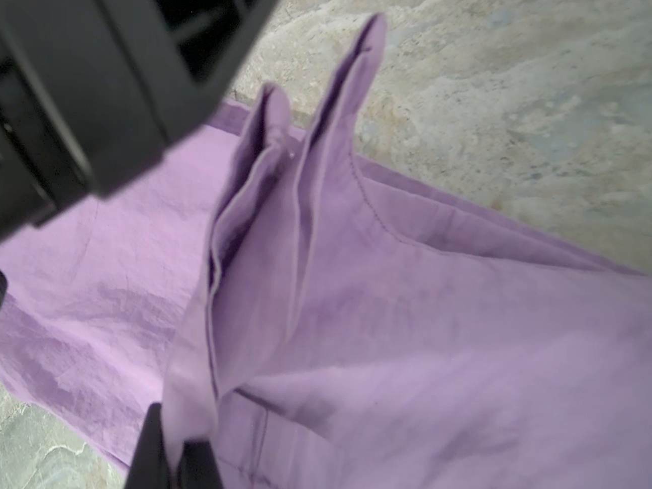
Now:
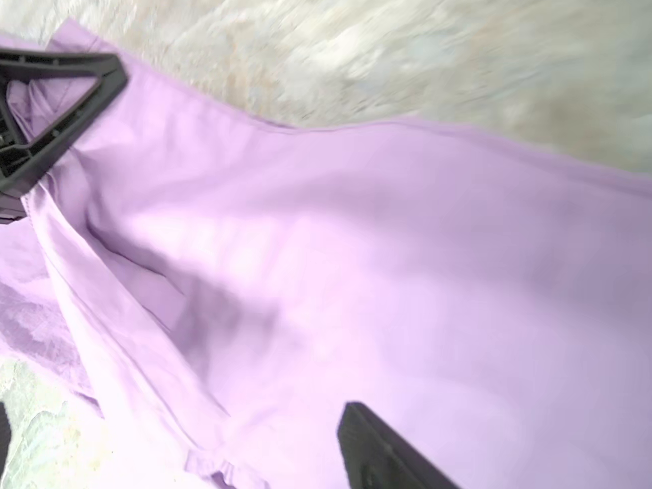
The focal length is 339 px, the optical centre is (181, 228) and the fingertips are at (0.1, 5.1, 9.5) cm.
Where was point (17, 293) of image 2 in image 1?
[38, 325]
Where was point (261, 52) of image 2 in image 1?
[385, 74]
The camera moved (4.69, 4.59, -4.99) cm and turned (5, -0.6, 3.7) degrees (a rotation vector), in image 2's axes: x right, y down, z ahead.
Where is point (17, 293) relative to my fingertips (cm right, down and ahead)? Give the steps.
Same point in image 1: (38, 325)
Lens distortion: small
With the camera's turn undone = (38, 325) rotated by (-5, 0.6, -3.7) degrees = (46, 367)
Parallax in y = 367 - 293 = 74 px
Pixels from centre = 367 - 228 = 139 px
Depth = (focal length × move down - pixels from centre × move ahead) / parallax = (339 × 4.59 - 139 × (-4.99)) / 74 = (1556.01 - (-693.61)) / 74 = 2249.62 / 74 = 30.4 cm
Right of the camera ≈ -14.6 cm
Down from the camera ≈ 5.5 cm
Offset = (right, down, depth) - fingertips = (-14.6, 5.5, 30.4) - (0.1, 5.1, 9.5) = (-14.7, 0.4, 20.9) cm
Would the fingertips close on that exact spot? no
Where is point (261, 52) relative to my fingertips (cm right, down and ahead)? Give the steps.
Same point in image 1: (385, 74)
Lens distortion: small
With the camera's turn undone = (385, 74) rotated by (-5, 0.6, -3.7) degrees = (373, 95)
Parallax in x = 373 - 261 = 112 px
Pixels from centre = 373 - 181 = 192 px
Depth = (focal length × move right - pixels from centre × move ahead) / parallax = (339 × 4.69 - 192 × (-4.99)) / 112 = (1589.91 - (-958.08)) / 112 = 2547.99 / 112 = 22.7 cm
Right of the camera ≈ 5.5 cm
Down from the camera ≈ -11.1 cm
Offset = (right, down, depth) - fingertips = (5.5, -11.1, 22.7) - (0.1, 5.1, 9.5) = (5.4, -16.2, 13.2) cm
Would the fingertips close on that exact spot? no
